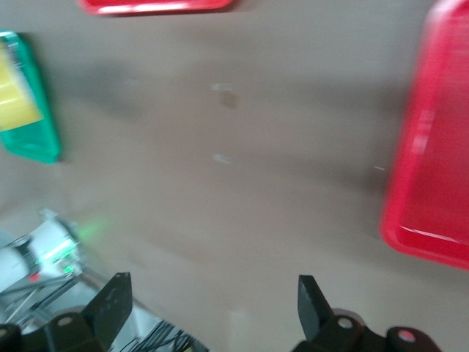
L/R offset from the gripper to the red tray at (x=426, y=219) (cm) = 29 right
forward reach from fingertips to the red tray at (x=426, y=219) (cm) = 24
